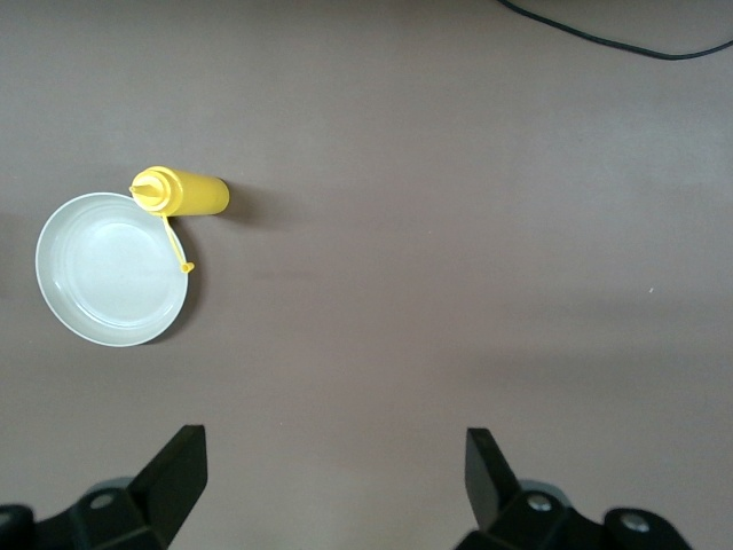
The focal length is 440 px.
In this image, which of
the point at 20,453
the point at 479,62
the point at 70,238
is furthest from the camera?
the point at 20,453

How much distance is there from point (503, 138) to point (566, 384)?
1.074 ft

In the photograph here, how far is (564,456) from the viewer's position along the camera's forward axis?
1.956 feet

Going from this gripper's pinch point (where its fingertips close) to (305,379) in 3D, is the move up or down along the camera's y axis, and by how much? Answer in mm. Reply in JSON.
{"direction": "down", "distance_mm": 78}

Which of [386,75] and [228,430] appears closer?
[386,75]

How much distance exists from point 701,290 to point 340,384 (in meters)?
0.475

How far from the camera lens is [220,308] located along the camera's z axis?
584 millimetres

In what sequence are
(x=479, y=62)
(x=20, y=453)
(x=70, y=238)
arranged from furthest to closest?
(x=20, y=453), (x=70, y=238), (x=479, y=62)

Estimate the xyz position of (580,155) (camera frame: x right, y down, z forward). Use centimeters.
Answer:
(25.5, -14.7, 53.3)

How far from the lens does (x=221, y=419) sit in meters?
0.610

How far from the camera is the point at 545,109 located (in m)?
0.527

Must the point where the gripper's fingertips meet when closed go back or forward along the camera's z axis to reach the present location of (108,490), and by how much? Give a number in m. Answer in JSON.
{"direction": "back", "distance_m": 0.052}

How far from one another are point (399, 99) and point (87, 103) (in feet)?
1.276

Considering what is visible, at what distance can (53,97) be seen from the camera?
1.806ft

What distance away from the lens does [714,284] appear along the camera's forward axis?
550 mm

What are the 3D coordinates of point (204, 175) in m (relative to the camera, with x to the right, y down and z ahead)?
(-0.192, -0.117, 0.514)

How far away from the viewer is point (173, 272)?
1.860 feet

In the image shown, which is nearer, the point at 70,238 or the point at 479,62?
the point at 479,62

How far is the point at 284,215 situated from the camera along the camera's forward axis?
1.835 feet

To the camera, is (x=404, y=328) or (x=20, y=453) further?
(x=20, y=453)

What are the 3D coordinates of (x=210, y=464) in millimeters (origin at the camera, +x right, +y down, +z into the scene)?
(-225, 266, 623)

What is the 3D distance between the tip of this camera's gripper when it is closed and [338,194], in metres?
0.422

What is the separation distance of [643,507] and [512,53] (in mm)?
621

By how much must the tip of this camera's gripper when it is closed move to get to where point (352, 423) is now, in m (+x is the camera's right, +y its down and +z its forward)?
(-0.013, 0.140, 0.439)

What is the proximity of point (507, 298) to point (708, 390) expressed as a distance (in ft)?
0.955

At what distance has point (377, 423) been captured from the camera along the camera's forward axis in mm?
601

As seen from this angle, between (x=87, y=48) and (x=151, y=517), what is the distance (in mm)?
618
